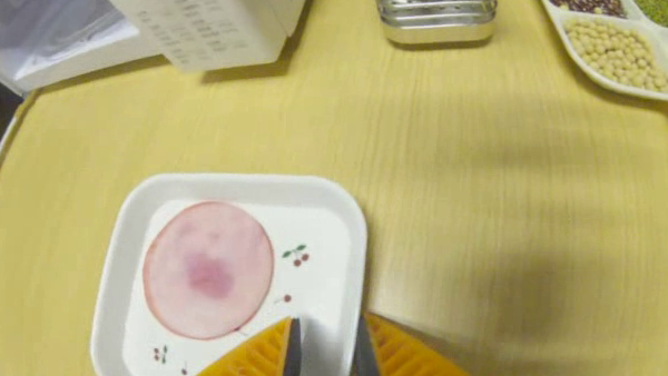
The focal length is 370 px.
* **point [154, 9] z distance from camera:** 161mm
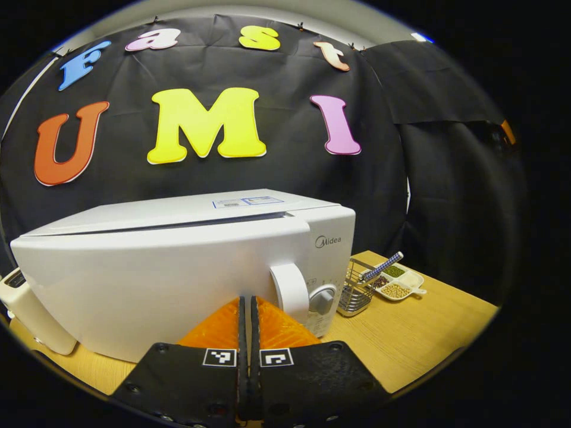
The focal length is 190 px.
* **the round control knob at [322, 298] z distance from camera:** 190mm
